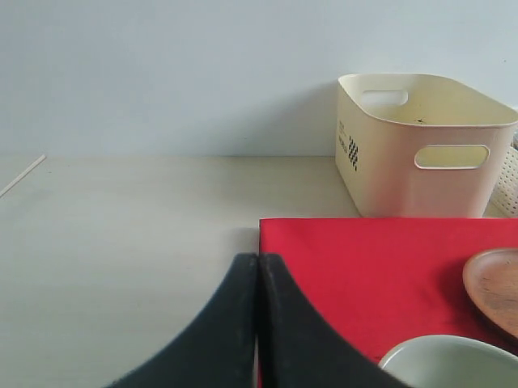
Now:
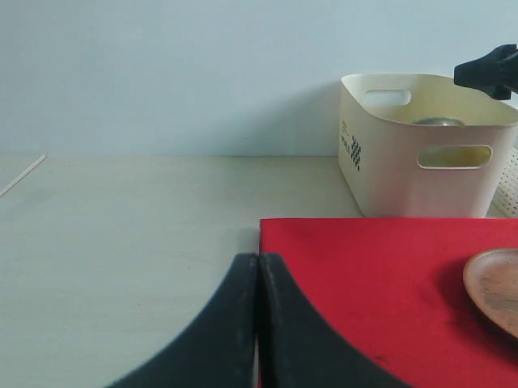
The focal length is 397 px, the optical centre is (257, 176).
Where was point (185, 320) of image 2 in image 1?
[184, 322]
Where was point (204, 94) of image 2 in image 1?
[201, 94]
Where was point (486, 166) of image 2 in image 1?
[484, 166]
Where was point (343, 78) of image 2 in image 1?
[340, 78]
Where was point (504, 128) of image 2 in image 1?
[502, 127]
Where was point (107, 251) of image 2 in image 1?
[104, 253]
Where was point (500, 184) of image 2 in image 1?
[500, 184]
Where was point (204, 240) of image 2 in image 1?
[202, 241]
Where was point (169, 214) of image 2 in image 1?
[167, 215]
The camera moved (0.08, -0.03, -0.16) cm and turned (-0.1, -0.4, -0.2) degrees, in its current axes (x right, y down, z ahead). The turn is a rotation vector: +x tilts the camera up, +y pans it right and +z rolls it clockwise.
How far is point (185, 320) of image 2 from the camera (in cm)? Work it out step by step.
Same point in image 1: (184, 322)
Lens distortion: small
Without the rotation = (184, 322) rotated by (0.1, 0.4, 0.2) degrees = (186, 321)
Disparity in x = 186 − 185 = 1 px, too small to triangulate
Estimated depth ≈ 35.9 cm
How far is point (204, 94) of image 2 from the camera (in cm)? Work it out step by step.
Same point in image 1: (201, 94)
Lens distortion: small
Without the rotation = (201, 94) rotated by (0.1, 0.4, 0.2) degrees = (204, 93)
Disparity in y = 93 − 94 = -1 px, too small to triangulate
Estimated depth ≈ 62.9 cm
